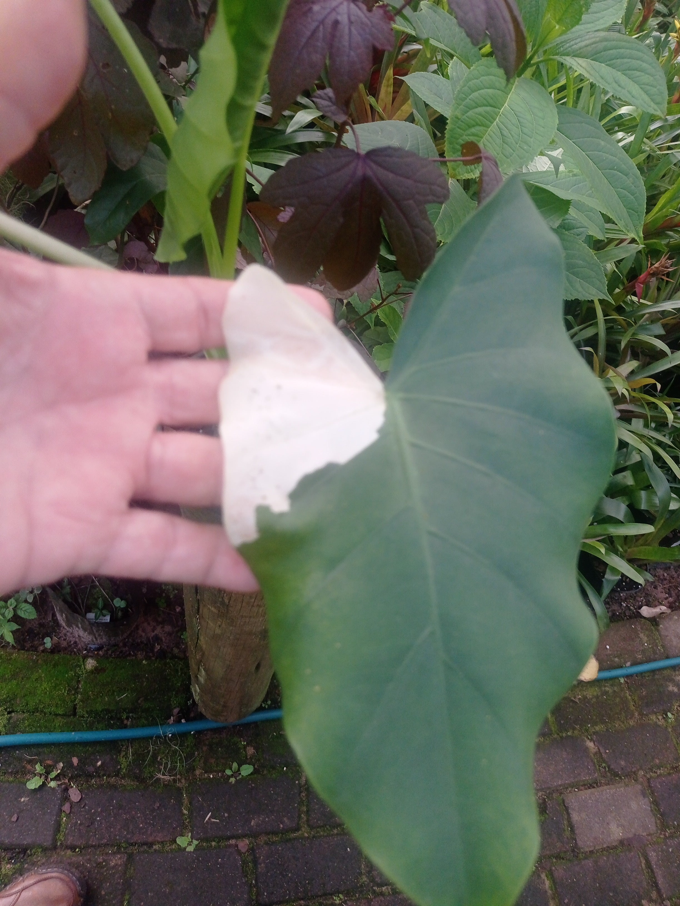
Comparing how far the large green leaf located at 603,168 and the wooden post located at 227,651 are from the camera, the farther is the wooden post.
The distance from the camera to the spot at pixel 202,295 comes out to 0.50m.
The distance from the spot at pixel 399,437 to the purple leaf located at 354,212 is 0.20m.
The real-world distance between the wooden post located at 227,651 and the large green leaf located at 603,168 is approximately 0.59m.
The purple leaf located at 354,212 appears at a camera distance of 0.54m.
